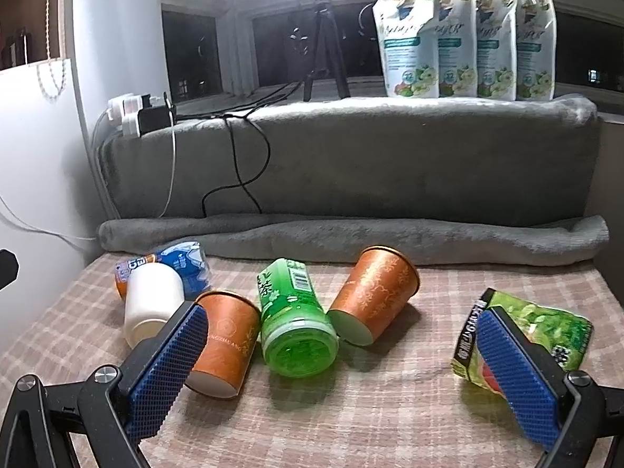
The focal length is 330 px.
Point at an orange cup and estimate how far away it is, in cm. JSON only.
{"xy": [383, 280], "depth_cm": 29.7}
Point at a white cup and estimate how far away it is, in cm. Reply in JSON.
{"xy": [154, 291], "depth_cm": 28.7}
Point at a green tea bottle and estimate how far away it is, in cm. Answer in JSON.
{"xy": [298, 334], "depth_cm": 24.4}
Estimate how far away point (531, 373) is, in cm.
6.9
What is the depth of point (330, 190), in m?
0.439
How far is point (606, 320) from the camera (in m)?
0.250
